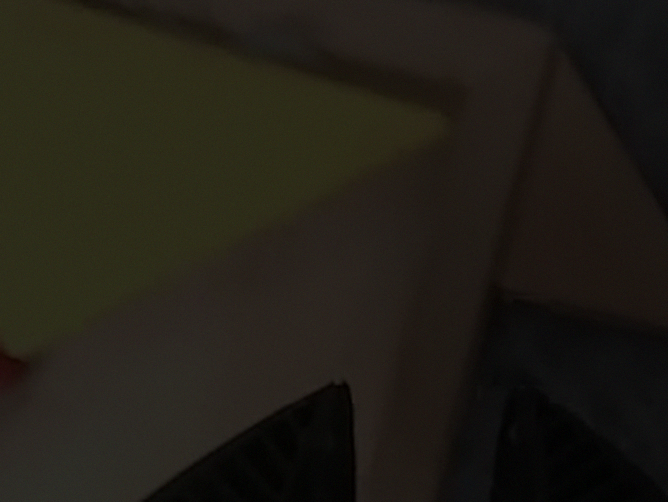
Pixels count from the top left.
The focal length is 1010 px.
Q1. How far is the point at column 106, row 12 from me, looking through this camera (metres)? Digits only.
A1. 0.147

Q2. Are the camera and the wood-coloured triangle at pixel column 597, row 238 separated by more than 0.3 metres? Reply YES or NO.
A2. NO

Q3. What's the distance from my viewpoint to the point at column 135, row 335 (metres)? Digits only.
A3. 0.150

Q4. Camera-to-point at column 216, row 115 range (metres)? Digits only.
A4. 0.143

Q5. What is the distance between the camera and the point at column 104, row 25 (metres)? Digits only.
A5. 0.145

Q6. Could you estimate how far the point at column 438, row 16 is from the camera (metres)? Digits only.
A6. 0.142

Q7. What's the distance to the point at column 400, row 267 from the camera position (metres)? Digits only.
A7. 0.144

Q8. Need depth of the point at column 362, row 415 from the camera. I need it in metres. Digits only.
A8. 0.145

